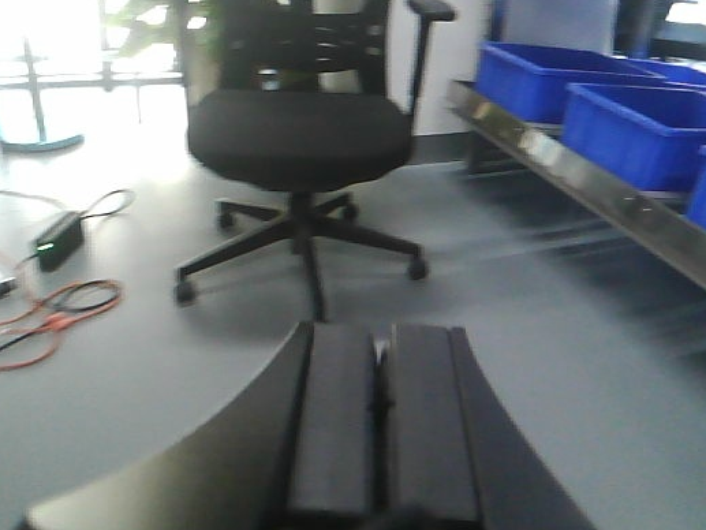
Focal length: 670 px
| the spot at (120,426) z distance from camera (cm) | 128 |
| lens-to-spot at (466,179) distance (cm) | 234 |
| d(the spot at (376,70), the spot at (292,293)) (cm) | 60 |
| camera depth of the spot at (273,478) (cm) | 8 |
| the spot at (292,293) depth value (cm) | 168 |
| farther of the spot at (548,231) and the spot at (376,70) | spot at (548,231) |
